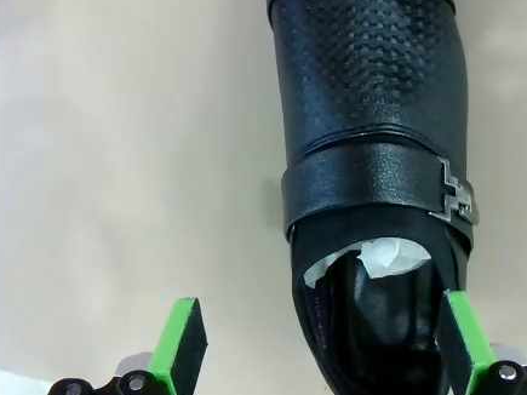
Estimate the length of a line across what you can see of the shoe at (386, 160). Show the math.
Real size: about 7.3 cm
Opposite edges: (287, 168), (465, 155)
Size in the image = sqrt((465 - 287)^2 + (168 - 155)^2) = 178 px
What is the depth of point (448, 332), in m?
0.12
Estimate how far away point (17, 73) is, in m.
0.26
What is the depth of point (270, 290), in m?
0.27
